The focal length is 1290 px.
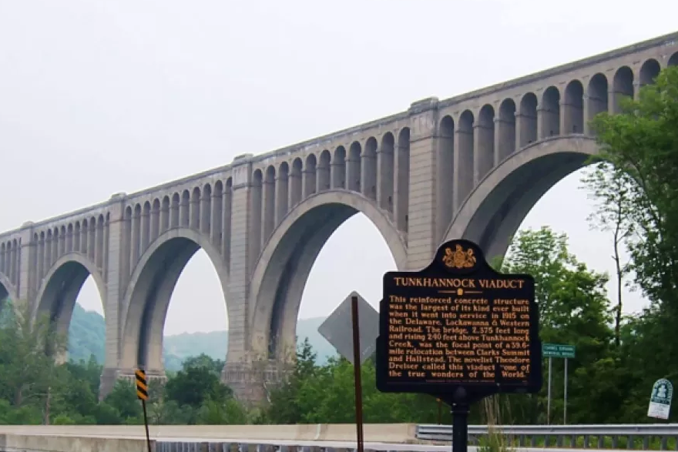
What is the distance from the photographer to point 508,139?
160ft

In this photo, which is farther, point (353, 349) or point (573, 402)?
point (573, 402)

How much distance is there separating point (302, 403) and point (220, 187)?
47.1 feet

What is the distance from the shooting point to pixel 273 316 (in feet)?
222

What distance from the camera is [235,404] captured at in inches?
2470

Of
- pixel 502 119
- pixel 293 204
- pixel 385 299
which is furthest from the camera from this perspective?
pixel 293 204

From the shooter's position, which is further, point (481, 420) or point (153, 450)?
point (481, 420)

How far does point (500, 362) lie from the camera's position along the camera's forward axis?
456 inches

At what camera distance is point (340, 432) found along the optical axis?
2964 cm

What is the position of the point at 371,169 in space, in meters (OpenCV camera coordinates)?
(1.45, -2.48, 56.93)

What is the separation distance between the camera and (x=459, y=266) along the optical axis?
11.8 metres

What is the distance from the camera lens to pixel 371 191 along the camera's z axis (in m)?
56.7

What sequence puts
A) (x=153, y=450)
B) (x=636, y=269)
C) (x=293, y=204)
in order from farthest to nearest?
(x=293, y=204), (x=636, y=269), (x=153, y=450)

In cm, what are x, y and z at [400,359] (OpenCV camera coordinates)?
(54, 119, 1146)

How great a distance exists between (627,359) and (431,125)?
17.4 meters

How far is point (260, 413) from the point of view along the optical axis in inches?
2639

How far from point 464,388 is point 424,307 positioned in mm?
804

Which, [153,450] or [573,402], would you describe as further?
[573,402]

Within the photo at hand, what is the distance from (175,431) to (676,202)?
62.1 feet

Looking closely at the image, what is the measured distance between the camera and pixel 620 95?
42727mm

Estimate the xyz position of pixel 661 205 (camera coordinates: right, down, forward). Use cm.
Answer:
(839, -52, 3355)

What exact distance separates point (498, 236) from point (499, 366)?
39.4 meters

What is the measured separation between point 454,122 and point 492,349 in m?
39.5
